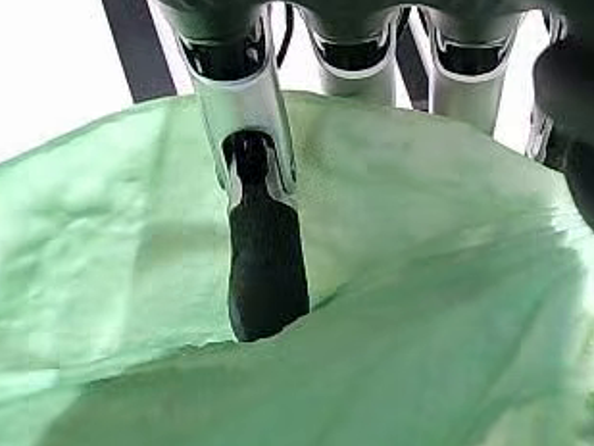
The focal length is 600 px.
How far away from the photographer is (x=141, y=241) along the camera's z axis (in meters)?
0.144

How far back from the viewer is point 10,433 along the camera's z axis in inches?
4.84

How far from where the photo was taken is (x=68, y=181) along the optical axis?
149mm

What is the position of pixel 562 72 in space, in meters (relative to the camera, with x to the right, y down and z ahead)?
(0.025, -0.015, 0.057)

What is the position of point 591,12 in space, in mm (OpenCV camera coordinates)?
(25, -18, 52)

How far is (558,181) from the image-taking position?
0.410 feet

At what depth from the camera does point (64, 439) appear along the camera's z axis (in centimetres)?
12.1

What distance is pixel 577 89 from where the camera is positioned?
56 millimetres

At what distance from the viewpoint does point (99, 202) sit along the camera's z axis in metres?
0.148

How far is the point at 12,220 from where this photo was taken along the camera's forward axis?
145 mm

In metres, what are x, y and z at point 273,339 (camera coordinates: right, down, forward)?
(-0.005, 0.024, 0.124)

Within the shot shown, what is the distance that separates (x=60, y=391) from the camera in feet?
0.415
